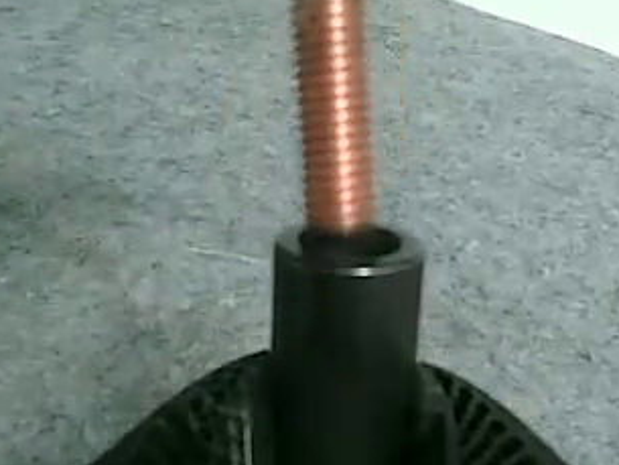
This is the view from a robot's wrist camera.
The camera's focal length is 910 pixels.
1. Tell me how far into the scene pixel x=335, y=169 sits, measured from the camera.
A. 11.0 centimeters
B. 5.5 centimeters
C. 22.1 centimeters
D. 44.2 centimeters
A. 11.0 centimeters
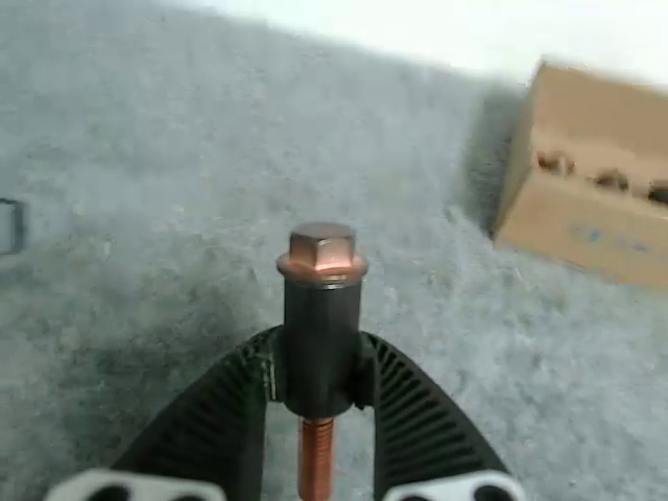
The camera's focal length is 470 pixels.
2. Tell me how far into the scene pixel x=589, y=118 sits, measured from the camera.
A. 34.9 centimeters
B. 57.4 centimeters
A. 34.9 centimeters
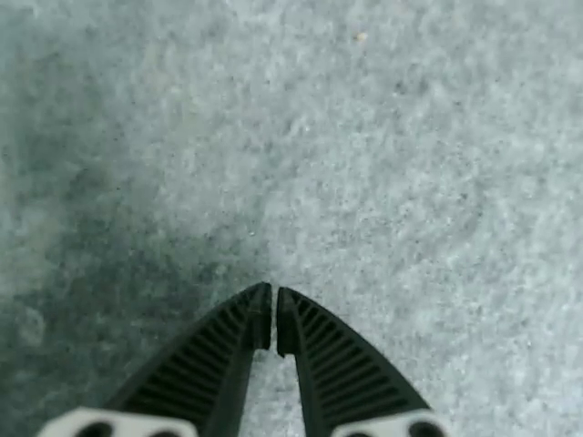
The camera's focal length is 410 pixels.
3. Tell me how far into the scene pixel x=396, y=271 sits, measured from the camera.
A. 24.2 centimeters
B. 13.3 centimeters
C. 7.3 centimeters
B. 13.3 centimeters
